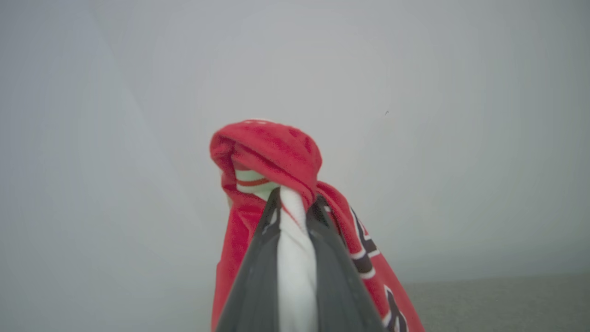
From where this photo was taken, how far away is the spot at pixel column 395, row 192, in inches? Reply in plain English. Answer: The depth at the spot at pixel column 395, row 192 is 19.3 inches.
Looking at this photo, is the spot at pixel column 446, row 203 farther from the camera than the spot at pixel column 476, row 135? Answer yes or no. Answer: yes
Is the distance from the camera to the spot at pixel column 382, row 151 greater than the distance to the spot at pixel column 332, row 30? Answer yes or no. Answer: yes
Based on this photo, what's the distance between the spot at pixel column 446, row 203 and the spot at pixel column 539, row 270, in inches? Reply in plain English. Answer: The segment joining the spot at pixel column 446, row 203 and the spot at pixel column 539, row 270 has a length of 10.5 inches.
